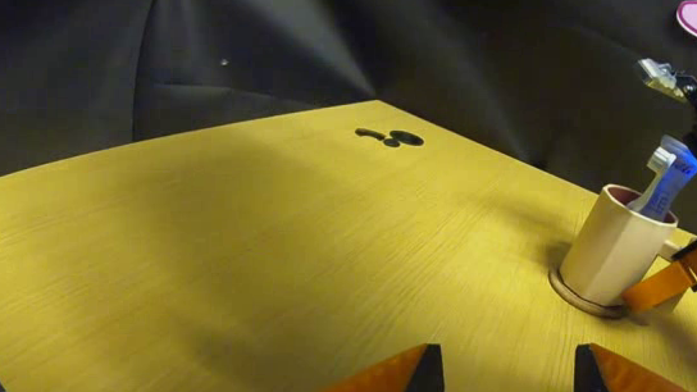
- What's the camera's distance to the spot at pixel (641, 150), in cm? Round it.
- Around 54 centimeters
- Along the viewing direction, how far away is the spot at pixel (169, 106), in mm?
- Around 737 millimeters
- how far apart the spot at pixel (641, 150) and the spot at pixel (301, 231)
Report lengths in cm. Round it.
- Around 56 centimeters
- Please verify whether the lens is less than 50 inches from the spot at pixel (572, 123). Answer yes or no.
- Yes
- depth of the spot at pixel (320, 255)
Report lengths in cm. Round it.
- Around 33 centimeters
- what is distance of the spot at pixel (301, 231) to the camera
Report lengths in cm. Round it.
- Around 35 centimeters
